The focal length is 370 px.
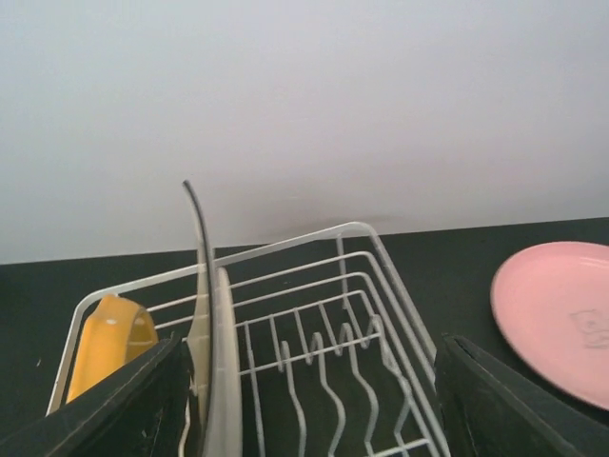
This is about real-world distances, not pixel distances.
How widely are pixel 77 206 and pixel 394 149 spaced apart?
43.8 centimetres

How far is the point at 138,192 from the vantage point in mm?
500

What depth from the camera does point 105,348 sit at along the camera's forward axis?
23.4 centimetres

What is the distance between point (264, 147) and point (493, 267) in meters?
0.319

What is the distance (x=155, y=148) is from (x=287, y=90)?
17.9cm

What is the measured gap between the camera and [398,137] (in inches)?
16.85

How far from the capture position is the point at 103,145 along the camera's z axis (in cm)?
45.2

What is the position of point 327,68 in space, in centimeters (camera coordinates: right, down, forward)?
(2.8, -16.4, 37.8)

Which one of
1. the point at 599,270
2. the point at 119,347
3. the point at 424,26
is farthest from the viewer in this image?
the point at 599,270

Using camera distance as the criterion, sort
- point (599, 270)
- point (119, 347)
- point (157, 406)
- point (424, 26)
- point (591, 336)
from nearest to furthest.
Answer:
point (157, 406)
point (119, 347)
point (424, 26)
point (591, 336)
point (599, 270)

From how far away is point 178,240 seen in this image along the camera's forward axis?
55.9cm

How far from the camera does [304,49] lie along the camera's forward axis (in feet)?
1.200

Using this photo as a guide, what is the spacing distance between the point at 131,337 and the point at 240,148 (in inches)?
10.18

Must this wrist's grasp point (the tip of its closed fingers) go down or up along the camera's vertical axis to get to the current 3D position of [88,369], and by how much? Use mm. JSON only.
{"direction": "down", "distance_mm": 51}

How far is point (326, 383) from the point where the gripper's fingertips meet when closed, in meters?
0.314

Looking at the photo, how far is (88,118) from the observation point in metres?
0.428

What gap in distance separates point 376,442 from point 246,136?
0.345 meters

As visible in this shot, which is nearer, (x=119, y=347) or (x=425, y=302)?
(x=119, y=347)

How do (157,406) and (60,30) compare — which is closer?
(157,406)

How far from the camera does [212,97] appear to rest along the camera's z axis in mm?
405

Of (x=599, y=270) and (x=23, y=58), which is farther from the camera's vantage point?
(x=599, y=270)

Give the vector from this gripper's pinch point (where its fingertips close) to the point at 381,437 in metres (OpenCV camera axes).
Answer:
(0.072, 0.159, 0.247)

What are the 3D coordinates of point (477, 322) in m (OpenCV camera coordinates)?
(0.196, 0.103, 0.411)

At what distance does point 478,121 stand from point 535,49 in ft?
0.269

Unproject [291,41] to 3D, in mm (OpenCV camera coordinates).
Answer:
(-9, -184, 362)

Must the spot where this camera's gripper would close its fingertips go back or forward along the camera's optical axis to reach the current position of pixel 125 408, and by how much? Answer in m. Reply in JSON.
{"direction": "back", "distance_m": 0.030}

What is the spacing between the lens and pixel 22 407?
1.377 feet
